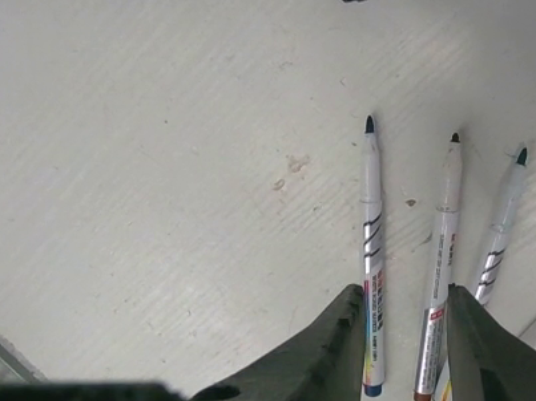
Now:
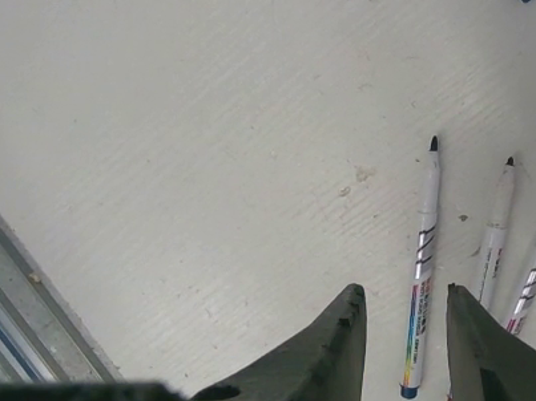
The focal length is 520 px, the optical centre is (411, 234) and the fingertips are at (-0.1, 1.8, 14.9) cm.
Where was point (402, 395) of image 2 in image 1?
[366, 393]
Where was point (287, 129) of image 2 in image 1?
[206, 120]
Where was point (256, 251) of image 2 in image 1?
[191, 257]
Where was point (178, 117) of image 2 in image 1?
[81, 116]
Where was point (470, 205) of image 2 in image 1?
[416, 188]
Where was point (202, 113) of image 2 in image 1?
[108, 109]
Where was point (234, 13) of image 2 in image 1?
out of view
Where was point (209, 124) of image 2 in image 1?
[118, 121]
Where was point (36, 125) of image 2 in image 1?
out of view
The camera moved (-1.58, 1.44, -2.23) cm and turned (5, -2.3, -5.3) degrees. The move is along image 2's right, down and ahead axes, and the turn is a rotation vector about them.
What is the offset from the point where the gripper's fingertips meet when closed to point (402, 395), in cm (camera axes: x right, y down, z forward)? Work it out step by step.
Same point in image 1: (366, 393)
Lens distortion: small
With the camera's turn undone = (366, 393) rotated by (-5, 2.3, 5.3) degrees = (369, 439)
Shift in y = 439 − 395 = 44 px
Pixels from centre = 439 − 234 = 205 px
Depth = (focal length × move down − pixels from centre × move ahead) ÷ shift = (520 × 1.44 − 205 × (-2.23)) ÷ 44 = (748.8 − (-457.15)) ÷ 44 = 1205.95 ÷ 44 = 27.4 cm
Right of the camera = (x − centre x) × depth ÷ focal length = (402 − 411) × 27.4 ÷ 520 = -0.5 cm
Down from the camera = (y − centre y) × depth ÷ focal length = (395 − 234) × 27.4 ÷ 520 = 8.5 cm
Offset = (right, down, depth) − fingertips = (-0.5, 8.5, 27.4) − (-0.1, 1.8, 14.9) = (-0.4, 6.7, 12.5) cm
Between the fingers? no
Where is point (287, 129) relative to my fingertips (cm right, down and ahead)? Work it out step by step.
Same point in image 1: (206, 120)
Lens distortion: small
With the camera's turn undone = (206, 120) rotated by (-5, 2.3, 5.3) degrees = (242, 151)
Shift in x = 242 − 287 = -45 px
Pixels from centre = 242 − 411 = -169 px
Depth = (focal length × move right − pixels from centre × move ahead) ÷ shift = (520 × (-1.58) − (-169) × (-2.23)) ÷ (-45) = (-821.6 − 376.87) ÷ (-45) = -1198.47 ÷ (-45) = 26.6 cm
Right of the camera = (x − centre x) × depth ÷ focal length = (287 − 411) × 26.6 ÷ 520 = -6.3 cm
Down from the camera = (y − centre y) × depth ÷ focal length = (129 − 234) × 26.6 ÷ 520 = -5.4 cm
Offset = (right, down, depth) − fingertips = (-6.3, -5.4, 26.6) − (-0.1, 1.8, 14.9) = (-6.2, -7.2, 11.7) cm
Between the fingers? no
